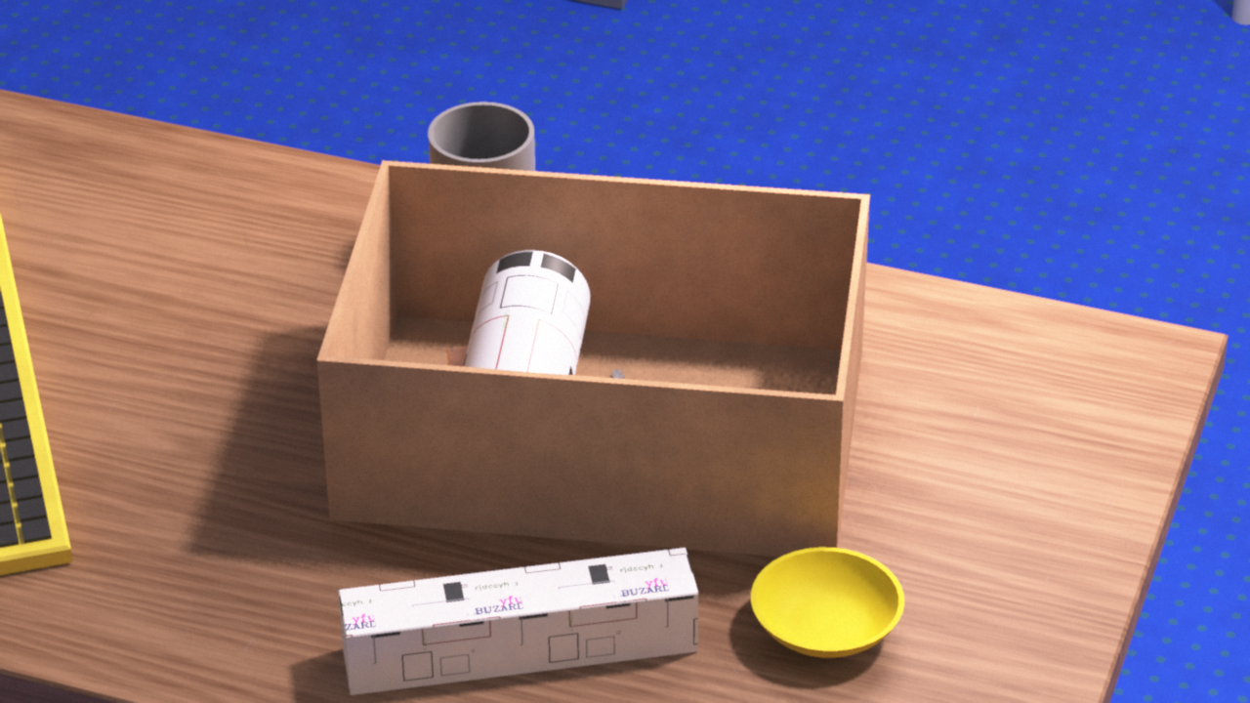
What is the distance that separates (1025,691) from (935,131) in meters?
1.71

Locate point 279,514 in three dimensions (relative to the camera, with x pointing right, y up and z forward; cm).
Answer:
(-20.4, -9.6, 199.9)

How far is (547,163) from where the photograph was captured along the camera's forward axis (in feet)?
11.45

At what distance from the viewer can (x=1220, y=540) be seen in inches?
118.92

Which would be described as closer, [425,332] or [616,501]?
[616,501]

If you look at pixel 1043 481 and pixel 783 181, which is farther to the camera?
pixel 783 181

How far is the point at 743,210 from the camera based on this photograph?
81.04 inches

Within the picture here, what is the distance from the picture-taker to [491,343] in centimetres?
198.6

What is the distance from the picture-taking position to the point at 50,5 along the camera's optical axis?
147.16 inches

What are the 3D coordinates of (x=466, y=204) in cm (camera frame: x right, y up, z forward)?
(-9.8, 9.1, 208.3)

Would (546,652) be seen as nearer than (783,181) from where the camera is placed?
Yes

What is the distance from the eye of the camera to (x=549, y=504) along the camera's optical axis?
6.445ft

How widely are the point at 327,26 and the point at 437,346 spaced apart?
1.63 meters

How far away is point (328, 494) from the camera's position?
198.2cm

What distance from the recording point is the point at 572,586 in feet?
6.17

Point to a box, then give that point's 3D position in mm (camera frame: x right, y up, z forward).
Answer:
(519, 621), at (-59, -149, 1864)

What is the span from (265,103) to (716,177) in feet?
1.63

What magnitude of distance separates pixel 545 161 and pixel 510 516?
5.076ft
